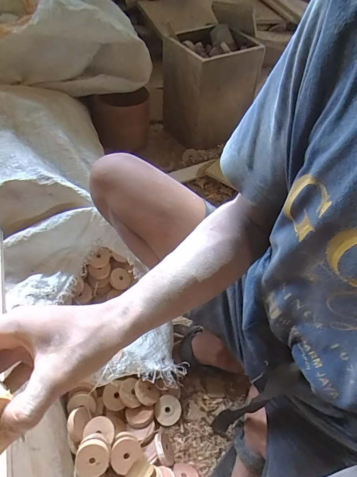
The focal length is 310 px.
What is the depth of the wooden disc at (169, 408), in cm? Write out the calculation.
Edge pixels: (167, 394), (167, 426)
Physical span ≈ 6.1 cm
Span in the image = 426 - 394 = 32 px
Depth = focal length · physical span / span in the image = 310 · 6.1 / 32 = 59.1 cm
